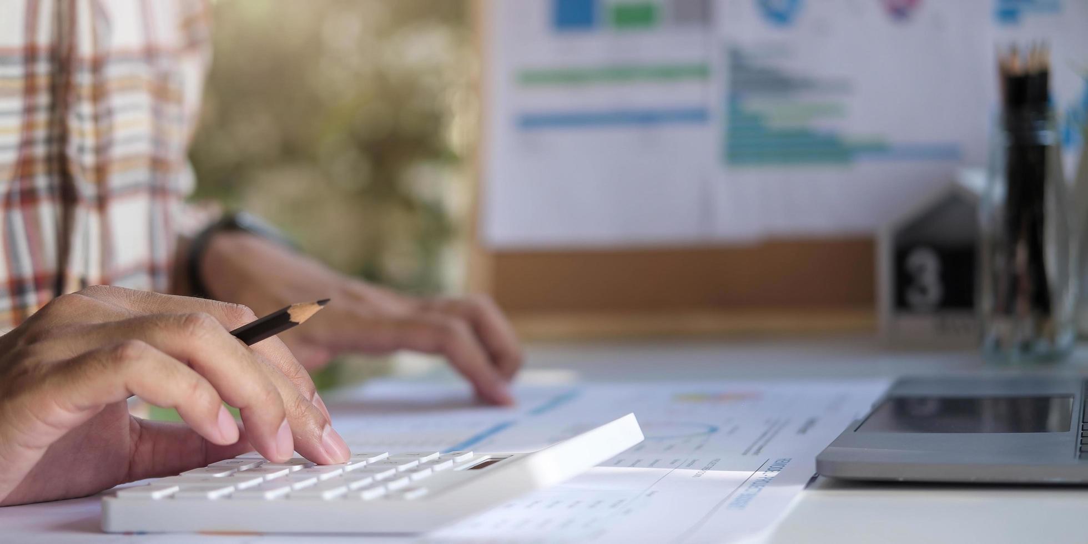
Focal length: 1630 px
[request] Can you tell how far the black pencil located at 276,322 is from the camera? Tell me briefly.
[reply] Around 552 millimeters.
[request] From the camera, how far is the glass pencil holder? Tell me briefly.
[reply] Estimated at 873 millimeters.
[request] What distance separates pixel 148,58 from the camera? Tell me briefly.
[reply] Pixel 148,58 sits about 910 millimeters away.
